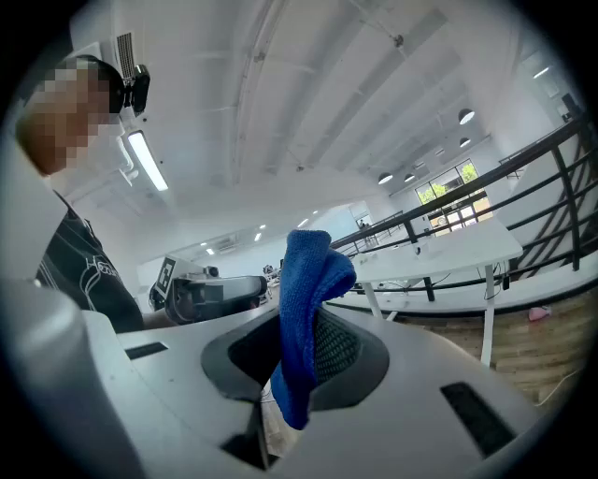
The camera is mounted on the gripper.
> The spot at pixel (314, 200) — depth?
A. 4.6 m
B. 1.8 m
C. 2.9 m
D. 7.5 m
A
> Distance of the spot at pixel (263, 160) relative to the spot at pixel (273, 127)?
A. 0.4 m
B. 0.9 m
B
> is the camera less than 7 m away from the spot at pixel (255, 200)
A. No
B. Yes
B
> How much farther from the camera is the spot at pixel (273, 127) than the spot at pixel (334, 334)?
A. 3.7 m
B. 2.5 m
B
> Depth reading at the spot at pixel (263, 160)?
A. 2.0 m
B. 3.3 m
B
> Guess how far the spot at pixel (281, 326) is from the lens. No need to be exact.
0.1 m
